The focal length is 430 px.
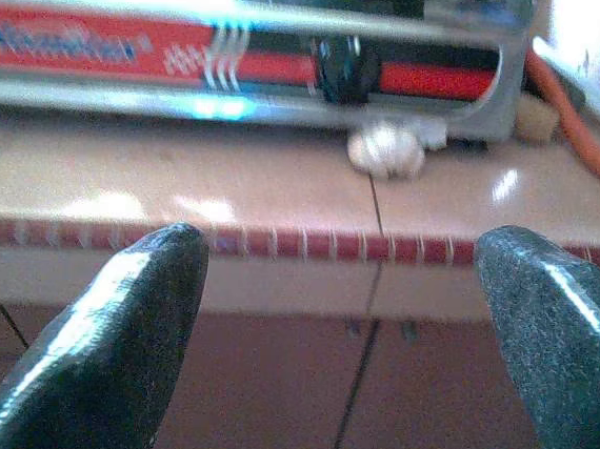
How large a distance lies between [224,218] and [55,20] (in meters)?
0.190

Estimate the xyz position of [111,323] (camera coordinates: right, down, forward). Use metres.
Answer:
(-0.027, 0.014, 0.061)

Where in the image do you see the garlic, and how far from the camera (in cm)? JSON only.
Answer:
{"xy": [387, 149], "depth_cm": 31.0}

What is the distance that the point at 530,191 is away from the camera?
327 mm

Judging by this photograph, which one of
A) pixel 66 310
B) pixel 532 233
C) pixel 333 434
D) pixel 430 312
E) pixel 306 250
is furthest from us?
pixel 333 434

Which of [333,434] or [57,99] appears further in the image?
[333,434]

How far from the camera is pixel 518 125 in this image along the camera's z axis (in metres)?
0.373

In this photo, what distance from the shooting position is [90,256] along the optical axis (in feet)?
0.892

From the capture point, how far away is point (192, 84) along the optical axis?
318mm

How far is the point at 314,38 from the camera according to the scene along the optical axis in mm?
313

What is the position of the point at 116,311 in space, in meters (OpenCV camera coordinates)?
(-0.027, 0.013, 0.063)

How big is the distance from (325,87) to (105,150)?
174mm

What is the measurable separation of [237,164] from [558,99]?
0.295 meters

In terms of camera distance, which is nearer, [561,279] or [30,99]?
[561,279]

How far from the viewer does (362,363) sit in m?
0.461

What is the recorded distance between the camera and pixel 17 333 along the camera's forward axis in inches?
17.18

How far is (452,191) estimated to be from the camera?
1.047ft

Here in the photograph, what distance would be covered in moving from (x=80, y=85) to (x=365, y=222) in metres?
0.231
